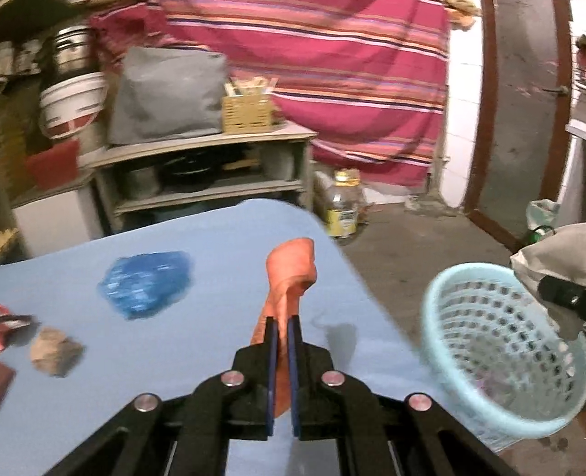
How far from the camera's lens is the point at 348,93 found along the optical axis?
124.2 centimetres

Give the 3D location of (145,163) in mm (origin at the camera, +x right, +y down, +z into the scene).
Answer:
(-537, -280, 907)

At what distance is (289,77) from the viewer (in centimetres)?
113.7

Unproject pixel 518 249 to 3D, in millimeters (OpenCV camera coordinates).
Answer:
(1304, 48, 1237)

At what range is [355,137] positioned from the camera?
4.515 ft

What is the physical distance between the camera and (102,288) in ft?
0.920

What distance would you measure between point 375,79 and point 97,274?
1.429m

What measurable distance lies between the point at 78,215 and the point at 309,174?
31.91 inches

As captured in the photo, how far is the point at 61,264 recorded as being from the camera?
34.8cm

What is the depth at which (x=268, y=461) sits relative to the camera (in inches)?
6.24

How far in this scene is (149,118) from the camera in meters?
0.849

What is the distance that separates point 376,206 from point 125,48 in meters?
1.617

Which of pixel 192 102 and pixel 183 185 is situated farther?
pixel 183 185

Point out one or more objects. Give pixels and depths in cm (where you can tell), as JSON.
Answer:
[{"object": "tan wad", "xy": [53, 352], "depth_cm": 18.3}, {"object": "basket", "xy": [503, 347], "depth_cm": 32.9}, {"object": "orange wrapper", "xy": [290, 270]}, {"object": "blue crumpled bag", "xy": [147, 283], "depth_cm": 27.9}, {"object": "red wrapper", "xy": [3, 324]}, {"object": "blue table", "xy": [188, 383]}]

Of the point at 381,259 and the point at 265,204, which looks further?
the point at 381,259

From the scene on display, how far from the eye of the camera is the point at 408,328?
35.27 inches

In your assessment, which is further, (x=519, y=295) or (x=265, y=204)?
(x=265, y=204)

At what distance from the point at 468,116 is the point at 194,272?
5.918ft
